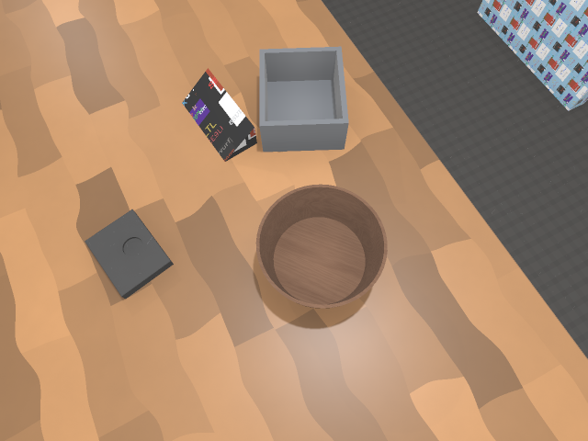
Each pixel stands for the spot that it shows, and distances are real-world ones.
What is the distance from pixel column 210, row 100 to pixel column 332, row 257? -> 22.4cm
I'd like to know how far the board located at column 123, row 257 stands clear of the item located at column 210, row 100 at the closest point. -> 10.7cm
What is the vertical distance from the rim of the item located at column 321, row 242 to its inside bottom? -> 4.7cm
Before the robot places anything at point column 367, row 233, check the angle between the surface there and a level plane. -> 78 degrees
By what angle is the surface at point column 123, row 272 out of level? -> 0 degrees
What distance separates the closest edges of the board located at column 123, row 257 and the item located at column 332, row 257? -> 9.4cm
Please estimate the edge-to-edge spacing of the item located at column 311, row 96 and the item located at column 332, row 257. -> 7.2cm
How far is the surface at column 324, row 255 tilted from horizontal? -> 0 degrees
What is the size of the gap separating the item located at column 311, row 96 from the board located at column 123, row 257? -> 14.7cm
